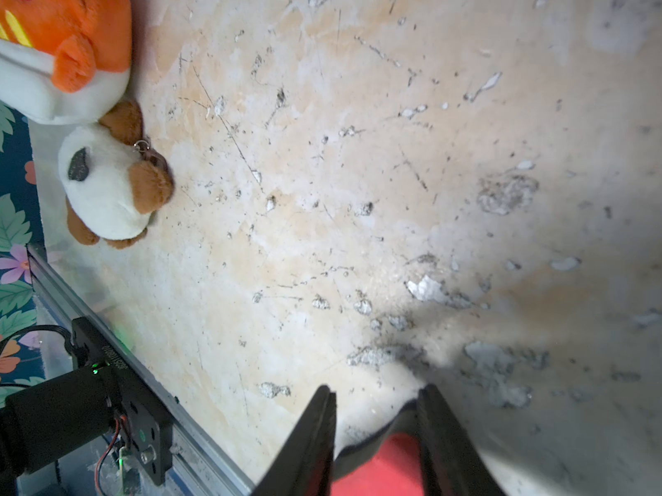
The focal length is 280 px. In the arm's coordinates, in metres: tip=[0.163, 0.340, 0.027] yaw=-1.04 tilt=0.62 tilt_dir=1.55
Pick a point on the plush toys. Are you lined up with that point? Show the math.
Plush toys: at (104, 189)
Spot straight below the gripper: (396, 367)
Error right in the image ≈ -0.188 m
Error up in the image ≈ 0.069 m
Image right, in the arm's axes = (cos(yaw), sin(yaw)) = (cos(-1.04), sin(-1.04)) = (0.506, -0.862)
Image up, in the arm's axes = (-sin(yaw), cos(yaw)) = (0.862, 0.506)
Move = error right * image right + error up * image up = -0.188 * (0.506, -0.862) + 0.069 * (0.862, 0.506) = (-0.036, 0.197) m
Target = tip + move = (0.163, 0.340) + (-0.036, 0.197) = (0.127, 0.537) m
Distance to move = sqrt((-0.036)^2 + 0.197^2) = 0.200 m
Lined up (within 0.02 m)? 0.200 >= 0.02, so no
